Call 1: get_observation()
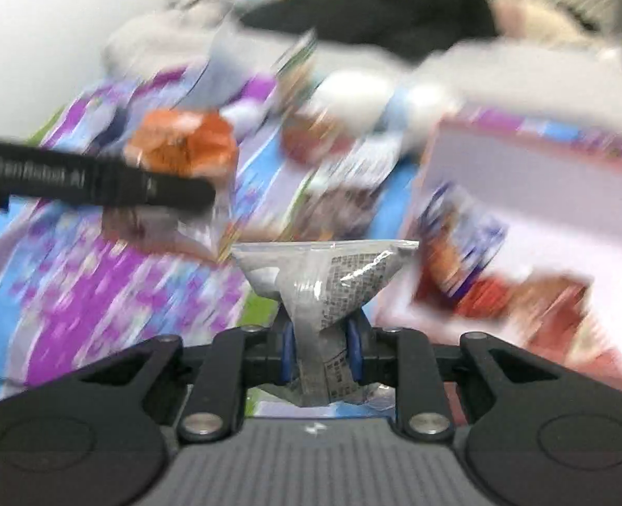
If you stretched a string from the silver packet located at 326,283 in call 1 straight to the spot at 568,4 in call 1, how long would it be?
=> 210.2 cm
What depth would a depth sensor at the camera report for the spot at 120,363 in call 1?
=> 7.8 cm
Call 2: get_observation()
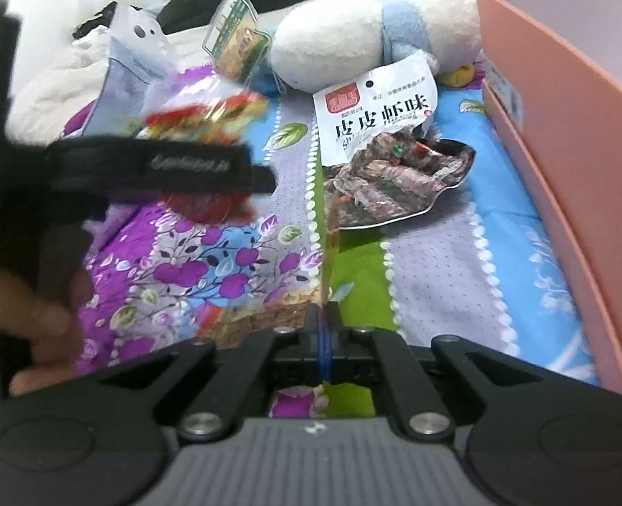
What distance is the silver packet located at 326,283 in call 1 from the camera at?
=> 10.8 cm
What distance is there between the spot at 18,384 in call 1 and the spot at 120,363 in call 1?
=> 37.8 cm
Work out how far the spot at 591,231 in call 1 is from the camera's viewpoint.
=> 43.1 cm
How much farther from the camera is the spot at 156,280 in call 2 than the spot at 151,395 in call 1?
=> 21.2 cm
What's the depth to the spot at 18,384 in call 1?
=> 31.1 cm
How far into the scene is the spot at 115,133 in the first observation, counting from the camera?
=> 53.3 cm
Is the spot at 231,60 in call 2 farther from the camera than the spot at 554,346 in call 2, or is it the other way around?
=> the spot at 231,60 in call 2
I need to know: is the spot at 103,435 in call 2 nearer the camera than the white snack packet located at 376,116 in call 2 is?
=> yes
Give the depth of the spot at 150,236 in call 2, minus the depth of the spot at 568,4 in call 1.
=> -96.3 cm
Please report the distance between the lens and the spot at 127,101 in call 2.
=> 35.0 cm
